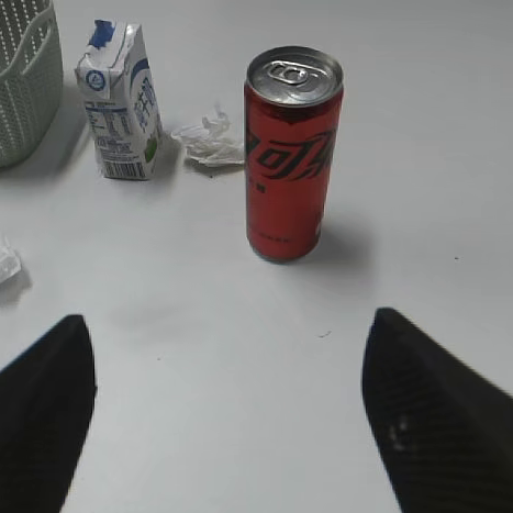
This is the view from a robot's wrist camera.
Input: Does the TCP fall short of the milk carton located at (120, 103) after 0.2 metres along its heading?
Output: Yep.
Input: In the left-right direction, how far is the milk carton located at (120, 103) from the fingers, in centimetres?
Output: Something like 8 centimetres left.
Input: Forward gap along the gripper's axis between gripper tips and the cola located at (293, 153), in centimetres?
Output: The cola located at (293, 153): 21 centimetres.
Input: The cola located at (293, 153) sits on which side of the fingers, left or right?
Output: Right, no doubt.
